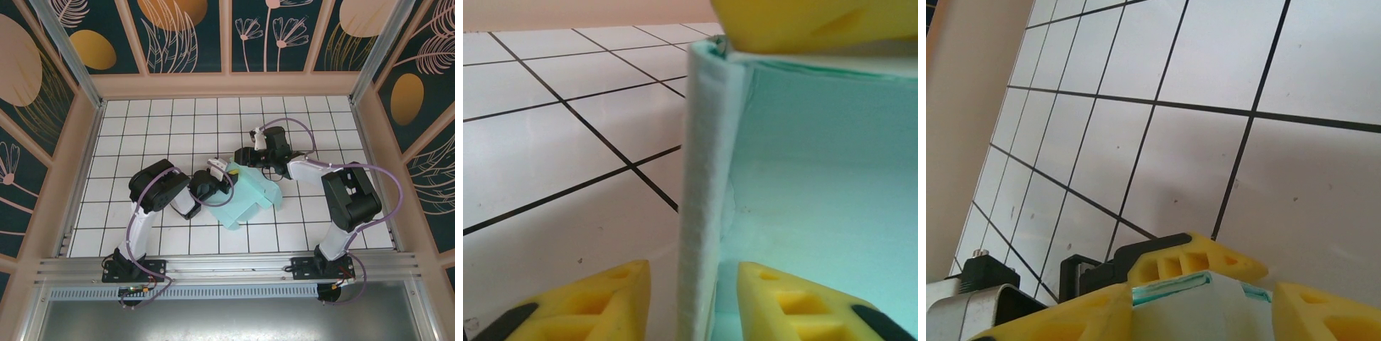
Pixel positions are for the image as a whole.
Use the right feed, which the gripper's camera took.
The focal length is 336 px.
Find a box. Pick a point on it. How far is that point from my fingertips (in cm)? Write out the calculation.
Where the fingertips would meet: at (1204, 302), depth ≈ 9.3 cm
Box: at (1197, 328), depth ≈ 8.0 cm
Ahead = object depth - fingertip depth = 8.0 - 9.3 = -1.3 cm
Right of the fingertips ≈ -0.2 cm
Down from the fingertips ≈ 0.2 cm
Distance = √(ahead² + right² + down²) = √((-1.3)² + (-0.2)² + 0.2²) = 1.3 cm
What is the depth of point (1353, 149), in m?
0.163
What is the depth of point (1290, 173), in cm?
18.3
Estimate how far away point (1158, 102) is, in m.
0.273
